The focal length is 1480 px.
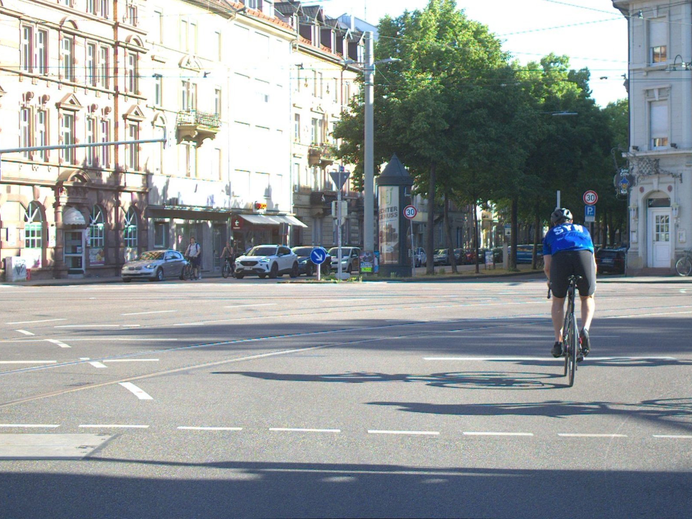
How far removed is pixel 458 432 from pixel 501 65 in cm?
5948

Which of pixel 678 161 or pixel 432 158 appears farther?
pixel 432 158

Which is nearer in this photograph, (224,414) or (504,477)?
(504,477)

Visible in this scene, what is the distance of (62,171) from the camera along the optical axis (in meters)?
67.4

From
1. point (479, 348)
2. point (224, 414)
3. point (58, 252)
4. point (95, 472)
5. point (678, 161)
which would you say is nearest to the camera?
point (95, 472)

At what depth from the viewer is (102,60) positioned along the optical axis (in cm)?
7134

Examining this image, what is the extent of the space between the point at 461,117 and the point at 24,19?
20326mm

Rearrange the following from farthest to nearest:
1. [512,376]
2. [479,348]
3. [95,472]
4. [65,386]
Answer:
[479,348], [512,376], [65,386], [95,472]

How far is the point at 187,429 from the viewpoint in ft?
35.7

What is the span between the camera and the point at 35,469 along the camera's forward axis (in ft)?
29.6

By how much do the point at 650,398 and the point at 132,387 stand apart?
474 centimetres

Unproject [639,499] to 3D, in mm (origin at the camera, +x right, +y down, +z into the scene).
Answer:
(1679, 1362, 8450)

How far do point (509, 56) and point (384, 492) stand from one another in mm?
62206

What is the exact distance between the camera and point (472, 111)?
68.4 m

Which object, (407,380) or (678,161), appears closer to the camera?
(407,380)

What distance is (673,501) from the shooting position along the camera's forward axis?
8.43m

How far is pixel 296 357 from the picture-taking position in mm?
16940

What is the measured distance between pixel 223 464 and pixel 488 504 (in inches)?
77.3

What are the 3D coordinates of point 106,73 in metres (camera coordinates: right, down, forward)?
(-11.58, -8.92, 71.74)

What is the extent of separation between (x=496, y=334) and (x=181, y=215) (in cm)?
5942

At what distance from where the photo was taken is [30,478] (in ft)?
28.2

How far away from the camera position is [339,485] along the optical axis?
8.81 m

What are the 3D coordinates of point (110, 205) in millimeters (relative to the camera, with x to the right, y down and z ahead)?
(-11521, -2629, 72700)
